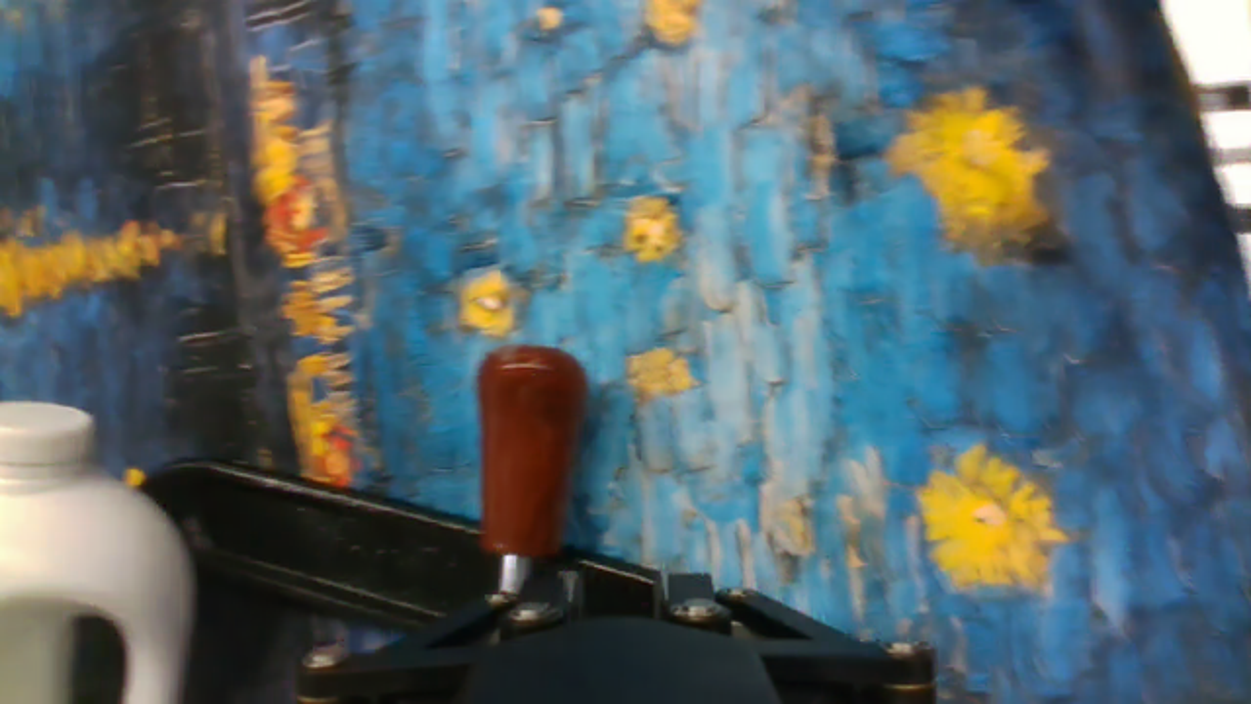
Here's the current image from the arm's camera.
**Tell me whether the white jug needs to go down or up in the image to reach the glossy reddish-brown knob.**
up

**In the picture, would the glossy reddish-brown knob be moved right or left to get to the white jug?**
left

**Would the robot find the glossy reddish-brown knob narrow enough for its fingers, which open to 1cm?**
No

